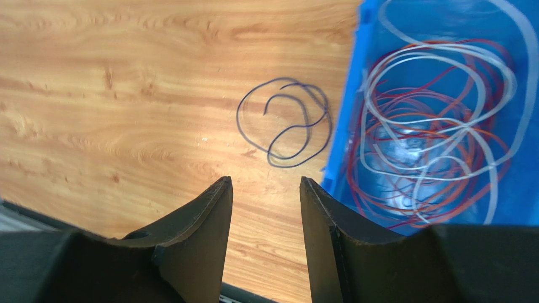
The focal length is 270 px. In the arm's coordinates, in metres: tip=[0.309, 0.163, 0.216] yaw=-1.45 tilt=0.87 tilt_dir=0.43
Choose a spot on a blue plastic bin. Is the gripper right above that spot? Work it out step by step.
Blue plastic bin: at (452, 20)
Where the gripper would land: (323, 153)
Error right in the image: about 0.122 m
Error up in the image: about 0.125 m
Image right, in the arm's axes = (cos(yaw), sin(yaw)) = (cos(-1.45), sin(-1.45)) = (0.121, -0.993)
Image up, in the arm's axes = (-sin(yaw), cos(yaw)) = (0.993, 0.121)
Move = error right * image right + error up * image up = 0.122 * (0.121, -0.993) + 0.125 * (0.993, 0.121) = (0.139, -0.106) m
Target = tip + move = (0.309, 0.163) + (0.139, -0.106) = (0.448, 0.057) m
Distance to move = sqrt(0.139^2 + (-0.106)^2) = 0.175 m
Lined up (within 0.02 m)? 0.175 >= 0.02, so no
